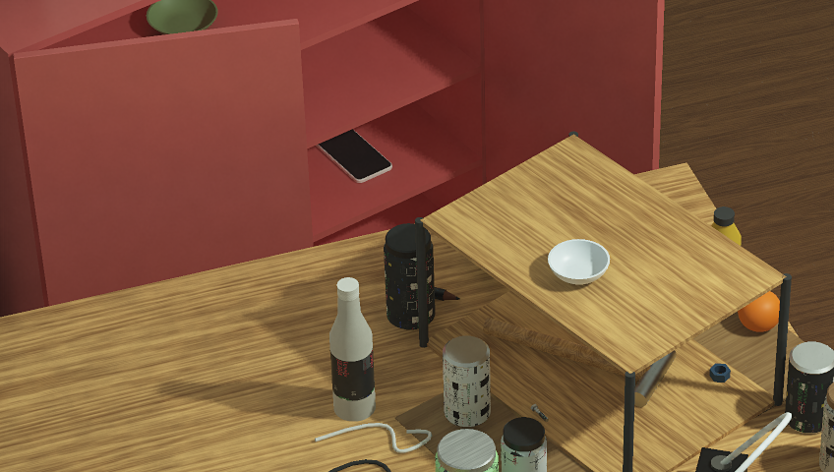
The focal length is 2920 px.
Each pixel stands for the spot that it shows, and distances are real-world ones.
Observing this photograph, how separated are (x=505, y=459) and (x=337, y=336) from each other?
11.48 inches

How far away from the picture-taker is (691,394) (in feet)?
13.638

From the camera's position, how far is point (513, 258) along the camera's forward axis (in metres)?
4.045

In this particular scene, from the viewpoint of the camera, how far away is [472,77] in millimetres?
5043

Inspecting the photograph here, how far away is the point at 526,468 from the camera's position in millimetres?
3982

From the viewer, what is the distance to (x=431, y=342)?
4.257 meters

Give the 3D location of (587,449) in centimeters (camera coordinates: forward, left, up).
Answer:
(407.6, -23.8, -29.9)

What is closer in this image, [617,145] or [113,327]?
[113,327]

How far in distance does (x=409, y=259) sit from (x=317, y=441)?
0.988ft

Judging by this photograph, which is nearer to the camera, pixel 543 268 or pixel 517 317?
pixel 543 268

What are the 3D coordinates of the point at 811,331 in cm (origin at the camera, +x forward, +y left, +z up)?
(538.7, -72.9, -17.7)

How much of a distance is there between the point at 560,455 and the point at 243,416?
18.00 inches

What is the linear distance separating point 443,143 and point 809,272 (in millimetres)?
812

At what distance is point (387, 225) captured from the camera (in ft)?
17.443

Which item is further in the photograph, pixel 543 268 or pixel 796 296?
pixel 796 296

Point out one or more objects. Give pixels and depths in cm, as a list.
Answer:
- jar (406,276): 421.9 cm

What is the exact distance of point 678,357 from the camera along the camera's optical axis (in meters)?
4.218

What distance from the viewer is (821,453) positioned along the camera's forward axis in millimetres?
4022
